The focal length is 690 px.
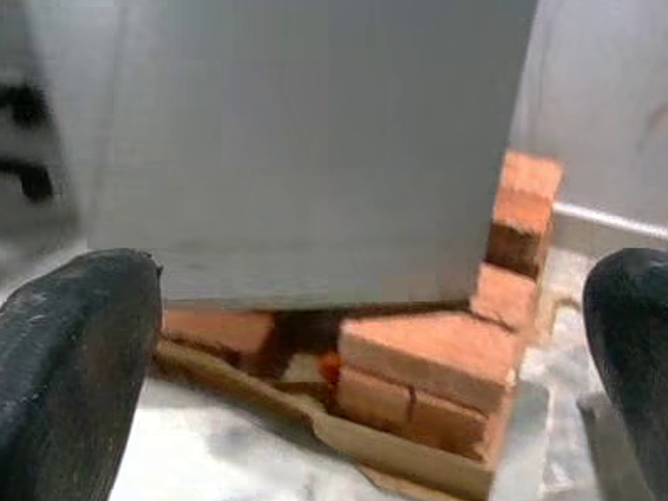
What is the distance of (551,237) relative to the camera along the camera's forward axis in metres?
1.176

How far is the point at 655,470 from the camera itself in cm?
8.3

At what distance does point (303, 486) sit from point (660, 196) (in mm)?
707

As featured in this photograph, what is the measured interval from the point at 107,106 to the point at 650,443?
0.649 meters

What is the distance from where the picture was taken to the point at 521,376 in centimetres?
98.5

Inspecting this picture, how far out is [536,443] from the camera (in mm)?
906

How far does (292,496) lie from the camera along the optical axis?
849mm

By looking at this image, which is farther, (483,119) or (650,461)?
(483,119)

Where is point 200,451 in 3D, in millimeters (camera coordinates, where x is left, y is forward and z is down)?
(176, 892, 264)

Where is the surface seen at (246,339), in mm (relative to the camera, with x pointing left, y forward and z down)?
(122, 953, 125)

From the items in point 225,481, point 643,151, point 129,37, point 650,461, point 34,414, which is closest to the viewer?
point 34,414

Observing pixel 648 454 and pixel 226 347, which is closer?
pixel 648 454

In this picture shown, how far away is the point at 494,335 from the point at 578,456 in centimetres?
23.1

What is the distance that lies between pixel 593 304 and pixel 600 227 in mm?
1103

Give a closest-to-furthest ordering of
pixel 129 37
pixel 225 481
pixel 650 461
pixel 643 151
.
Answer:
pixel 650 461, pixel 129 37, pixel 225 481, pixel 643 151

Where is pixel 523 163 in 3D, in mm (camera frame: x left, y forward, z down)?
(-291, 1051, -133)

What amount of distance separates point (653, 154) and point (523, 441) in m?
0.483

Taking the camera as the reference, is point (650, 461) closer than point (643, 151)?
Yes

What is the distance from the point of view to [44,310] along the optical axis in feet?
0.241

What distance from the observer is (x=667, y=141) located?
1.016 metres

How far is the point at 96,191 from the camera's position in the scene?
2.367 ft

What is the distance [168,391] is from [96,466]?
921 mm

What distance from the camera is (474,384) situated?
0.778 metres
